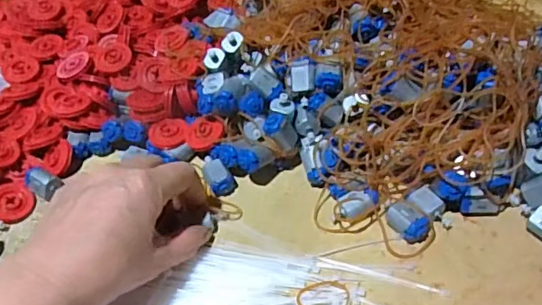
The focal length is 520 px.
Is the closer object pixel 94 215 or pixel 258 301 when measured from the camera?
pixel 94 215

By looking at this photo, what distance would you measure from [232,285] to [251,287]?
0.01 metres

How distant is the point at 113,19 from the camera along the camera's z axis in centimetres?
50.7

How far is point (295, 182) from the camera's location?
0.40 m

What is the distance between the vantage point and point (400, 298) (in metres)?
0.34

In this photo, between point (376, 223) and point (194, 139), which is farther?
point (194, 139)

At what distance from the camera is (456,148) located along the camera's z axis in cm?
35.5

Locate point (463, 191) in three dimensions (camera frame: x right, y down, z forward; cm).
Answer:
(13.1, 2.6, 35.3)

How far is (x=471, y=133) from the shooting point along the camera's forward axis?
1.131 ft

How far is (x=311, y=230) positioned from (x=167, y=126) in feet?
0.48

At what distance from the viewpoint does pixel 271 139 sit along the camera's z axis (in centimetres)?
39.4

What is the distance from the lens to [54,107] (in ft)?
1.45

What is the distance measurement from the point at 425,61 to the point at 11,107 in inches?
13.71

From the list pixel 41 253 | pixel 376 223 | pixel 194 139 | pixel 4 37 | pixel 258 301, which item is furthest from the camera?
pixel 4 37

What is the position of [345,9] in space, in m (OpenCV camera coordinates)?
(0.060, -0.115, 0.420)

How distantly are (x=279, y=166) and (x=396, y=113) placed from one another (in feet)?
0.33

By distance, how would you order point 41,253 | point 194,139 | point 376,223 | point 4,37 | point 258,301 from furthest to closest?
point 4,37 → point 194,139 → point 376,223 → point 258,301 → point 41,253

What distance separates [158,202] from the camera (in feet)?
1.06

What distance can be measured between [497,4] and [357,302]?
0.842 feet

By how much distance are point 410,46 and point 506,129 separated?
9.0 centimetres

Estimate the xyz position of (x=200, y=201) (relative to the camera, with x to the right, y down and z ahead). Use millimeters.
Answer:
(-51, 35, 377)

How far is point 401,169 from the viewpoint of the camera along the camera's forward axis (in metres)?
0.37

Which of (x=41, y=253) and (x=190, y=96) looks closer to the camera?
(x=41, y=253)
